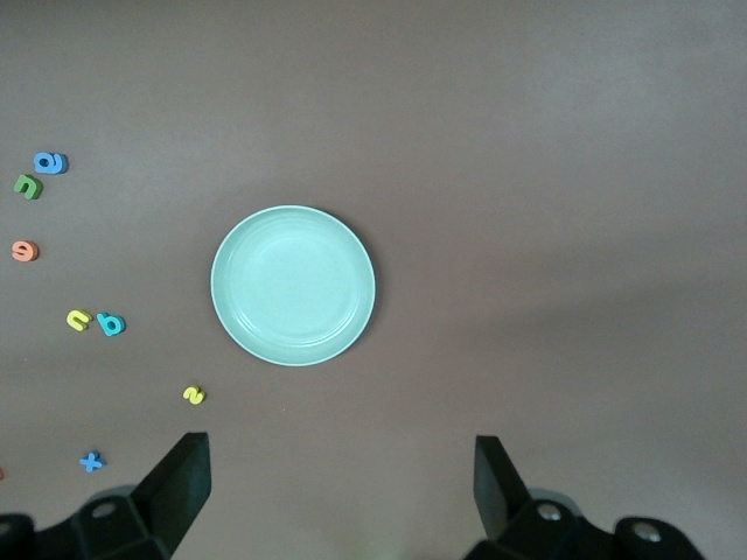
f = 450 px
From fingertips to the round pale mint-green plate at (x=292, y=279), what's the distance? Something like 41.6 cm.
